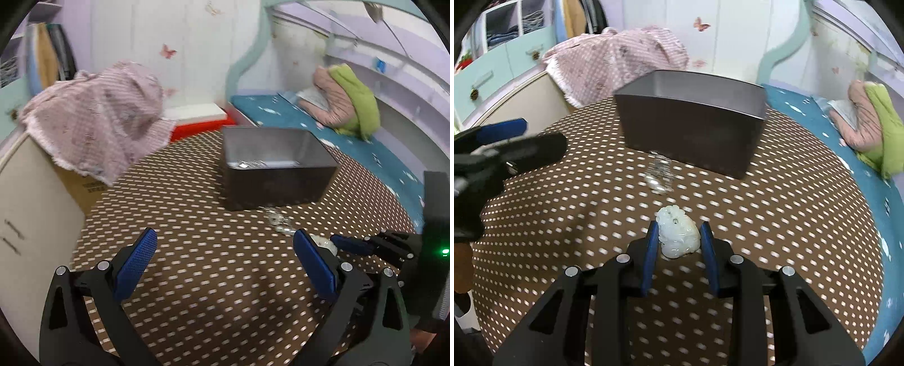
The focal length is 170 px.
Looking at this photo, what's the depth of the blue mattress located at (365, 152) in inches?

35.9 in

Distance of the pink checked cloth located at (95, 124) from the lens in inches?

20.5 in

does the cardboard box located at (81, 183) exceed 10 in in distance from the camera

Yep

